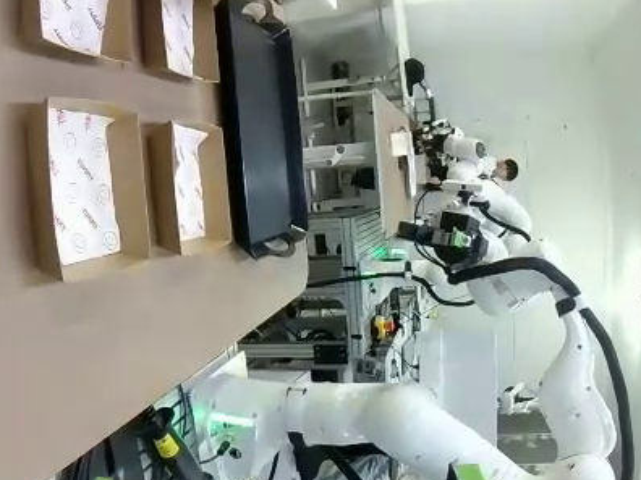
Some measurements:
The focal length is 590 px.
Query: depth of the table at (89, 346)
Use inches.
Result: Approximately 18.9 in.
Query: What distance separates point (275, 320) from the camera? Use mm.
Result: 2806 mm or so.
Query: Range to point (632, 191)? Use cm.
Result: Point (632, 191) sits about 371.5 cm away.
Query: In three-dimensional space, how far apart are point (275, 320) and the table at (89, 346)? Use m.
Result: My estimate is 2.346 m.
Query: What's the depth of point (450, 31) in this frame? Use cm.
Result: It's about 427.4 cm away.
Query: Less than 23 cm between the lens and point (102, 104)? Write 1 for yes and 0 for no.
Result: 0
